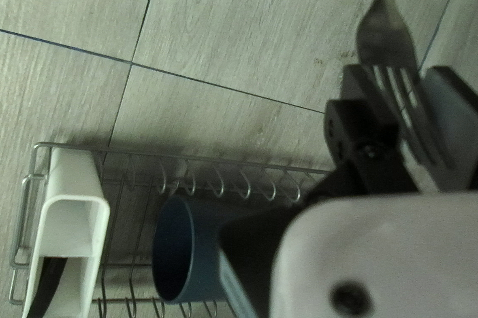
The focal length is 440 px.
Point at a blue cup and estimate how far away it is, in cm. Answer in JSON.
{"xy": [191, 218], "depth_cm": 36.4}
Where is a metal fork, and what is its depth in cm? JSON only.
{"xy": [383, 37], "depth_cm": 16.7}
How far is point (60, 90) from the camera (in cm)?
36.8
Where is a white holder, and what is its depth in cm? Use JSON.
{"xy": [81, 244], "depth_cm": 32.8}
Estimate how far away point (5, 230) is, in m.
0.389
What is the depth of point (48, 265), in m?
0.347
